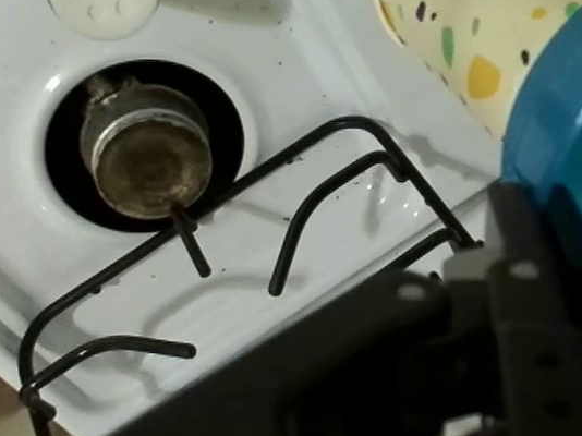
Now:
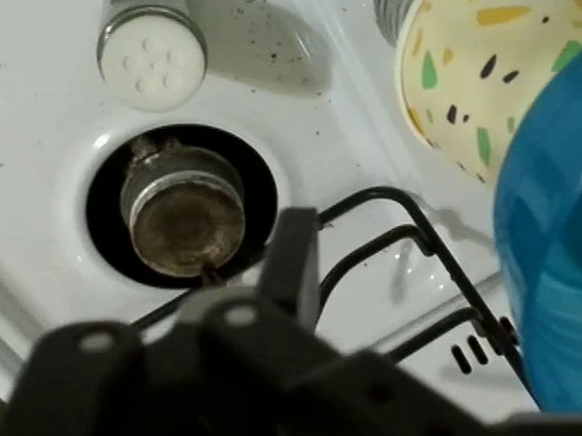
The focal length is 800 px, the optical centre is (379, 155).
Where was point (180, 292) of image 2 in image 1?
[150, 235]
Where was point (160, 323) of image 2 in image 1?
[132, 268]
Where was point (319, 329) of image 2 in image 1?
[297, 267]
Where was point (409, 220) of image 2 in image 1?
[379, 147]
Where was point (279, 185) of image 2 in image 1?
[244, 119]
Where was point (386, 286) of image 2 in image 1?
[359, 217]
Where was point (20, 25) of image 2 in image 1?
out of view
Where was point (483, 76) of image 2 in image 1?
out of view
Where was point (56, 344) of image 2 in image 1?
on the gripper
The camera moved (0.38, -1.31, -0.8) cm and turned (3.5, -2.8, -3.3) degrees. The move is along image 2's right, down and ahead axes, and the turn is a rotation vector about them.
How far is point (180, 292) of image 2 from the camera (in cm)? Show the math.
In image 1: (150, 235)
Lens distortion: small
With the camera's turn undone = (150, 235) rotated by (-3.5, 2.8, 3.3) degrees = (185, 271)
Disparity in y = 271 - 292 = -21 px
Pixels from centre = 271 - 155 = 116 px
Depth = (focal length * move down - pixels from centre * move ahead) / disparity = (800 * (-1.31) - 116 * (-0.8)) / (-21) = (-1048 - (-92.8)) / (-21) = -955.2 / (-21) = 45.5 cm
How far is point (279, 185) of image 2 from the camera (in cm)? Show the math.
In image 1: (244, 119)
Lens distortion: small
With the camera's turn undone = (244, 119) rotated by (-3.5, 2.8, 3.3) degrees = (285, 161)
Disparity in y = 161 - 185 = -24 px
Pixels from centre = 161 - 155 = 6 px
Depth = (focal length * move down - pixels from centre * move ahead) / disparity = (800 * (-1.31) - 6 * (-0.8)) / (-24) = (-1048 - (-4.8)) / (-24) = -1043.2 / (-24) = 43.5 cm
